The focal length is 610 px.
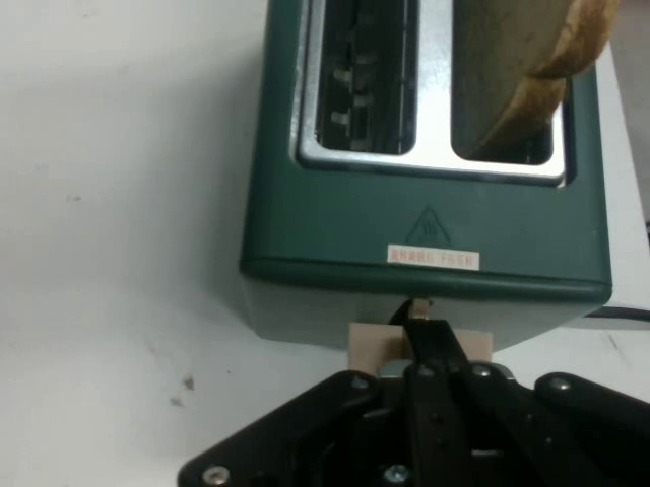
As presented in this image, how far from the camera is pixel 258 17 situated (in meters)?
0.421

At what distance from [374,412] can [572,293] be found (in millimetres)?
108

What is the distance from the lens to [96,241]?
370 mm

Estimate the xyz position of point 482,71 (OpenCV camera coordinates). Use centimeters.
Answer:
(5.5, -6.0, 21.5)

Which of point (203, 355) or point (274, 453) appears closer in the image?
point (274, 453)

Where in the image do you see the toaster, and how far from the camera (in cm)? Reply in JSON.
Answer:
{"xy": [427, 233], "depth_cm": 20.8}

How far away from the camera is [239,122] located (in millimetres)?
397

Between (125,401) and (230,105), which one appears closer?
(125,401)

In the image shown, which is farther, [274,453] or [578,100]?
[578,100]

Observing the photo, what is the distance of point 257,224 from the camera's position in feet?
0.685

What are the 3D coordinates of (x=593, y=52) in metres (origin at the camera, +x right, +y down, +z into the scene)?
(0.073, -0.052, 0.168)

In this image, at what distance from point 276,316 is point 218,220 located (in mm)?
124

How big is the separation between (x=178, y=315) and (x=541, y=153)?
0.226 m

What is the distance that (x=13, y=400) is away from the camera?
0.341 metres

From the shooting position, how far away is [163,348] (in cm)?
35.3

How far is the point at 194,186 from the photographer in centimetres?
38.3

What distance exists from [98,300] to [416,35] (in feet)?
0.776

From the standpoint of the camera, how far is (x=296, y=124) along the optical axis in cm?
21.9
